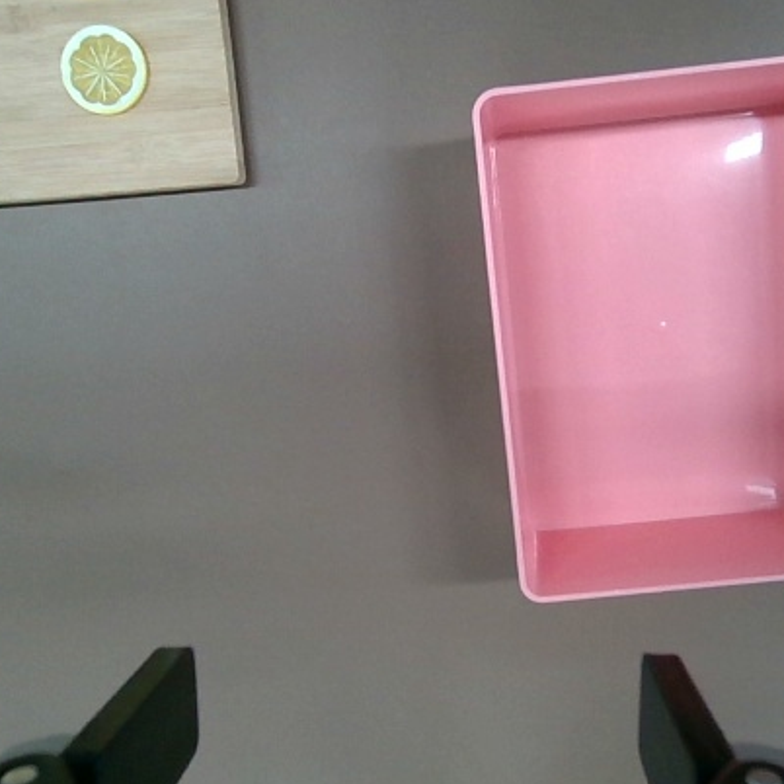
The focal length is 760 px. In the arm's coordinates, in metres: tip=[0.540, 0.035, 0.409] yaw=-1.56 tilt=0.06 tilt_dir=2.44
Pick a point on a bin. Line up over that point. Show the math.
Bin: pixel (695, 324)
Spot straight below the gripper: (475, 386)
Offset right in the picture ≈ 0.160 m
Offset up in the picture ≈ 0.043 m
Picture right, in the arm's axes = (cos(yaw), sin(yaw)) = (cos(-1.56), sin(-1.56)) = (0.011, -1.000)
Picture up, in the arm's axes = (-sin(yaw), cos(yaw)) = (1.000, 0.011)
Move = offset right · picture right + offset up · picture up = 0.160 · (0.011, -1.000) + 0.043 · (1.000, 0.011) = (0.045, -0.160) m
New position = tip + move = (0.540, 0.035) + (0.045, -0.160) = (0.585, -0.125) m
Length of the move = √(0.045² + (-0.160)²) = 0.166 m
Lined up to begin with (within 0.02 m)? 0.166 ≥ 0.02, so no
